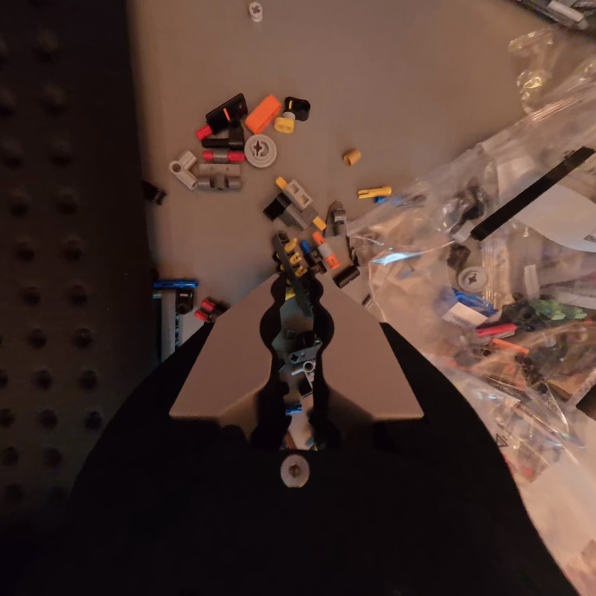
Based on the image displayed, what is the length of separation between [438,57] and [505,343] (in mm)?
188

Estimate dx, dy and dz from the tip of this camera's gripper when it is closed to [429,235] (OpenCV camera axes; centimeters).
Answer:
(8.9, -2.8, 1.7)

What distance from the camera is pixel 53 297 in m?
0.126

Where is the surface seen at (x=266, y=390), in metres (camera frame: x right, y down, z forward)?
(-0.009, 0.026, 0.070)

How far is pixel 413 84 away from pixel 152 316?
0.215 m

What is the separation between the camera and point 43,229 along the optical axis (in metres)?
0.123

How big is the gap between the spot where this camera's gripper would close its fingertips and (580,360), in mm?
183

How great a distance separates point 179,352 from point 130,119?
130 millimetres

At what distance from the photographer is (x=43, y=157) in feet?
0.391

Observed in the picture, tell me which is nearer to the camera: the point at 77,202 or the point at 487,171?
the point at 77,202

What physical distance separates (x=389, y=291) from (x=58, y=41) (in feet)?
0.701

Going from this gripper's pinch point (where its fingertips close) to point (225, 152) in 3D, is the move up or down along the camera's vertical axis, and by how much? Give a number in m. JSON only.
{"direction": "up", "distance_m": 0.069}

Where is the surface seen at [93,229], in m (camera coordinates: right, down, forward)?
(-0.102, -0.034, 0.125)

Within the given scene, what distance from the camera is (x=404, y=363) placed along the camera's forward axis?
78 mm

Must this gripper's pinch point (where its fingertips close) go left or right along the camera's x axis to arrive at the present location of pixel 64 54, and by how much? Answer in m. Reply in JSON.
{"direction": "left", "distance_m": 0.108}

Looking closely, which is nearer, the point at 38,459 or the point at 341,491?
the point at 341,491

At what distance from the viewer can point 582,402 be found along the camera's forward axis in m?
0.158

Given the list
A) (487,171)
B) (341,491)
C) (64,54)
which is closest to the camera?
(341,491)

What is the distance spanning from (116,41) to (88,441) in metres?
0.206

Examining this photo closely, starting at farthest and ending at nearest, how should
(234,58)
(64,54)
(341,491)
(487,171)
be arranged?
(487,171)
(234,58)
(64,54)
(341,491)

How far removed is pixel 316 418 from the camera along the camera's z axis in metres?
0.169

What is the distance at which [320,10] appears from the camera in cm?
14.8

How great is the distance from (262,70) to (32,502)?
27.4 centimetres

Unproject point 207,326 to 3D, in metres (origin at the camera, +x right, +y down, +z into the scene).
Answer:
(-0.033, 0.010, 0.092)

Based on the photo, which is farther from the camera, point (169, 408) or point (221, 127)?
point (221, 127)

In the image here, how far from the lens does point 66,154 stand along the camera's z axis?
0.393ft

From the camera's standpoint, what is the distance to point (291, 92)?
0.151 metres
